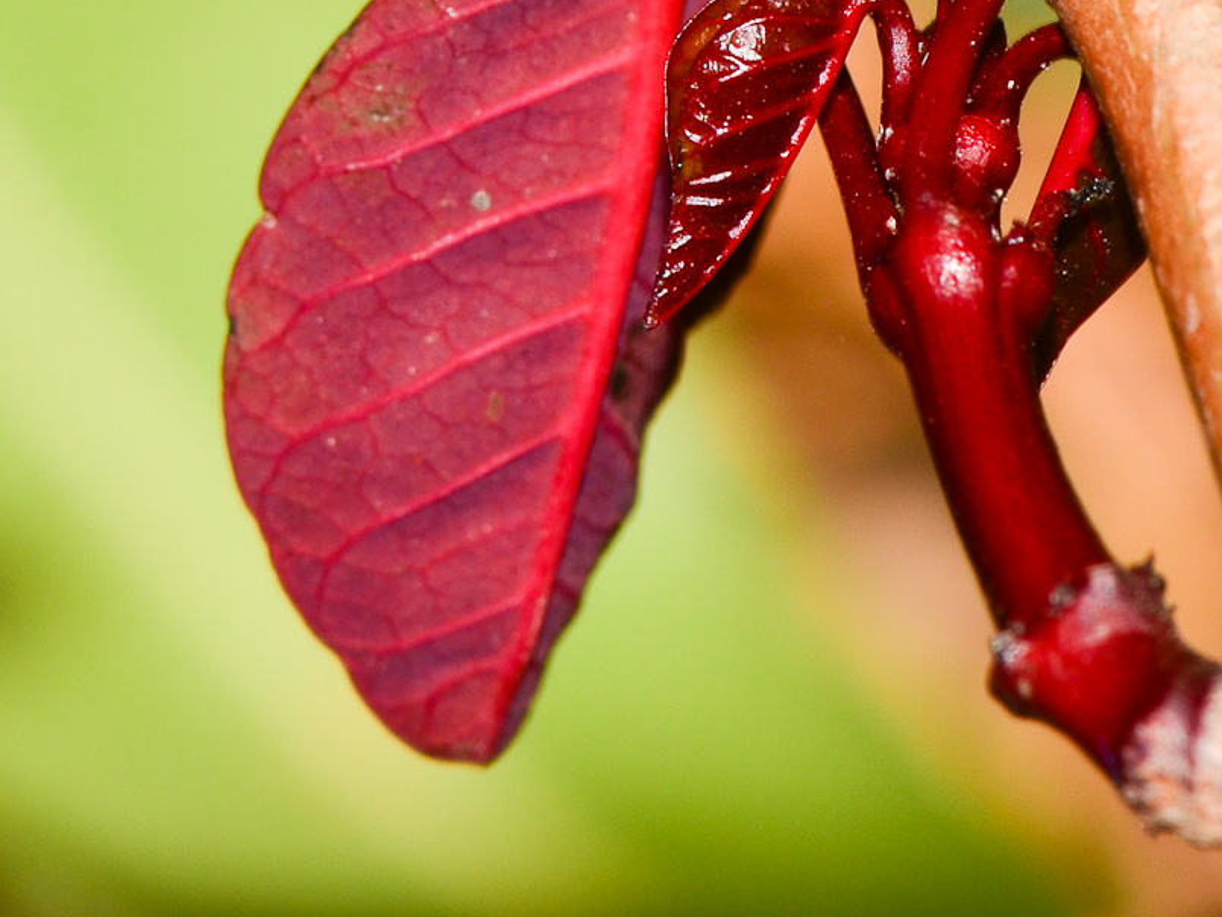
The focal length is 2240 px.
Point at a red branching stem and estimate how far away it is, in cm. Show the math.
Location: (982, 404)
Endpoints: (923, 201), (1045, 612)
Apparent span = sqrt((1045 - 923)^2 + (612 - 201)^2) = 429 px
Actual span ≈ 1.2 cm
Depth = focal length * actual span / apparent span = 2240 * 1.2 / 429 = 6.3 cm
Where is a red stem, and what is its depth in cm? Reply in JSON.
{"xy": [838, 110], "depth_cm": 7.1}
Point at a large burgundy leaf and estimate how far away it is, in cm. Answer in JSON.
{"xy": [457, 322], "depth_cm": 7.8}
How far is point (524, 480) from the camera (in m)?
0.079
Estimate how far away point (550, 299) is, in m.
0.079
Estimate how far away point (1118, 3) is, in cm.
6.4
